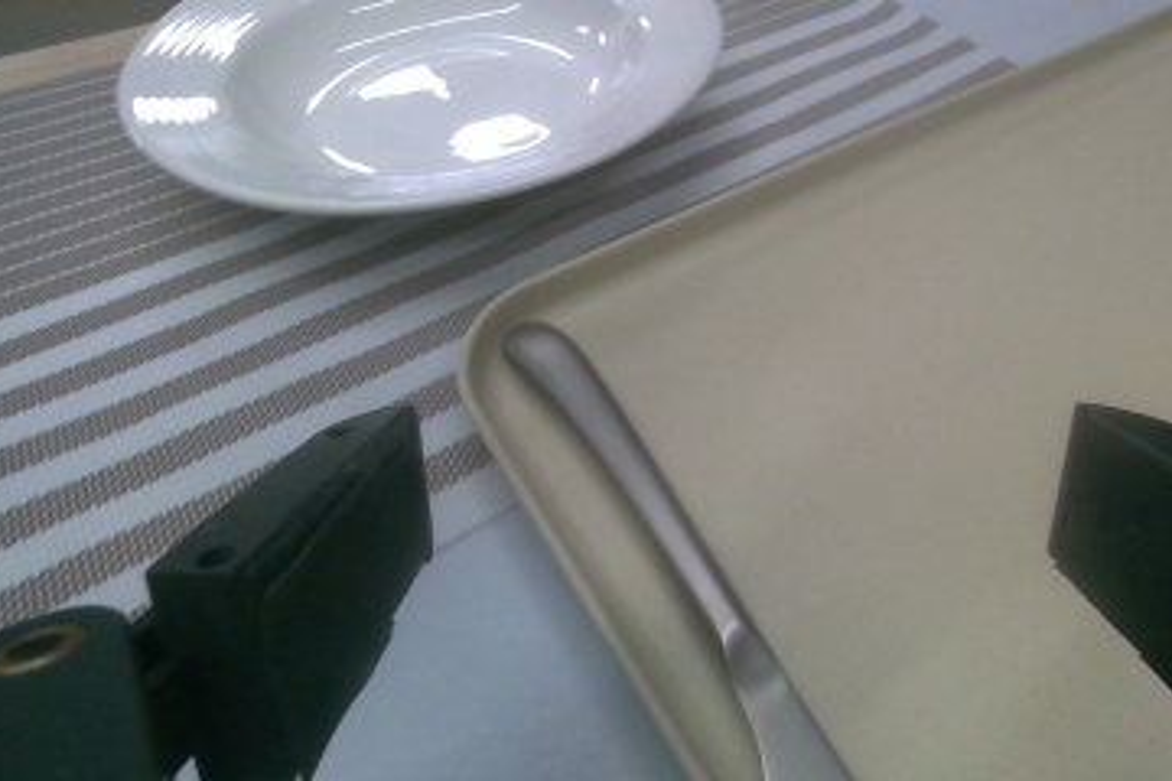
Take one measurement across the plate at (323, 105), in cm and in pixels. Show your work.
Physical size ≈ 18.3 cm
Opposite edges: (118, 107), (682, 107)
Size in the image = 682 − 118 = 564 px
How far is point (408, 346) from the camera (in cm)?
20.9
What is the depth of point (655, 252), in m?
0.223
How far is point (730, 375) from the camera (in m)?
0.199
